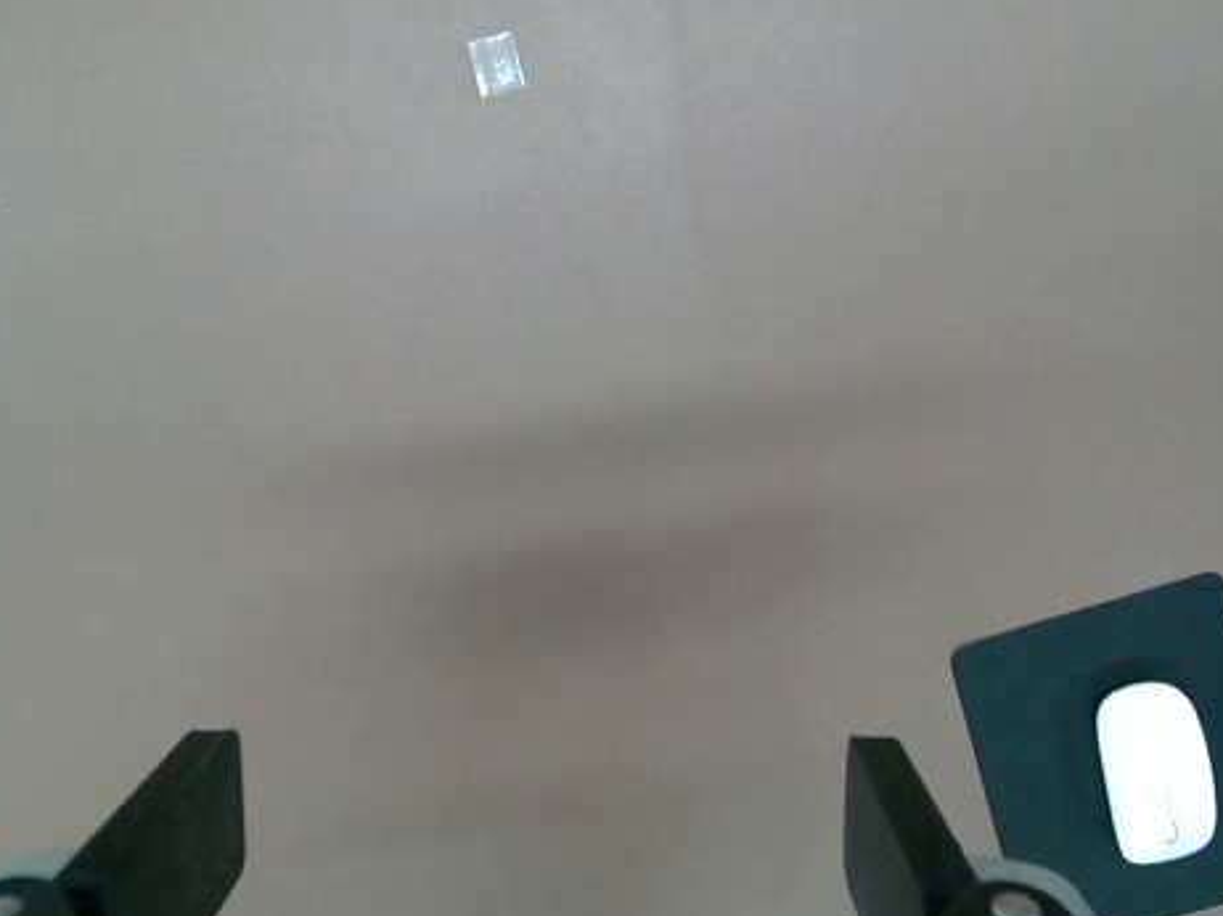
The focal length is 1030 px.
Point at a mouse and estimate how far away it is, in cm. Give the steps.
Location: (1158, 771)
Opposite edges: (1106, 780), (1210, 763)
Size in the image = √((1210 - 1106)² + (780 - 763)²) = 105 px
Physical size ≈ 5.9 cm
Distance from the camera = focal length · physical size / size in the image = 1030 · 5.9 / 105 = 57.9 cm
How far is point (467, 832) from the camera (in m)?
0.60
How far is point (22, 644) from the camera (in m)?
0.58
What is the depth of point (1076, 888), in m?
0.60
